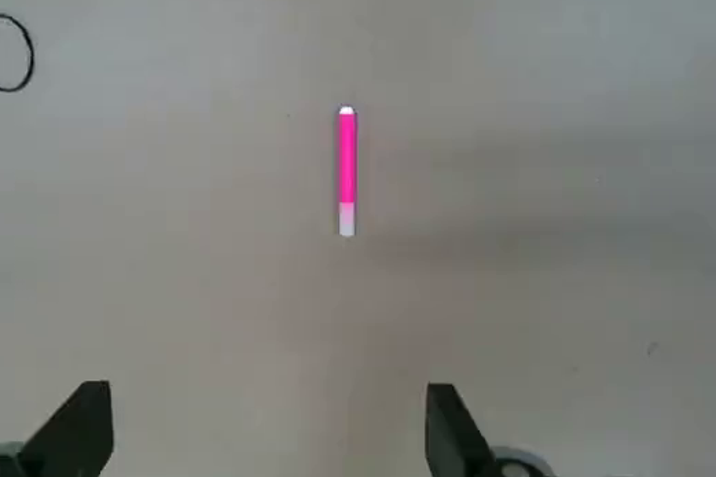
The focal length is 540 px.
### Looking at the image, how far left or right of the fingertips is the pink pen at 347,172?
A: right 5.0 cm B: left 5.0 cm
A

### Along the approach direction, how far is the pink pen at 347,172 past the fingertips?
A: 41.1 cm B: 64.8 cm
A

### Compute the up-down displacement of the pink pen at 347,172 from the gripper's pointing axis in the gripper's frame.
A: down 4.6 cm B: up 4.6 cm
B

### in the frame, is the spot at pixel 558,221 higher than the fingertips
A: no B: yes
B

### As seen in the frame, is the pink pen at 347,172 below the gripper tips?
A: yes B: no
B

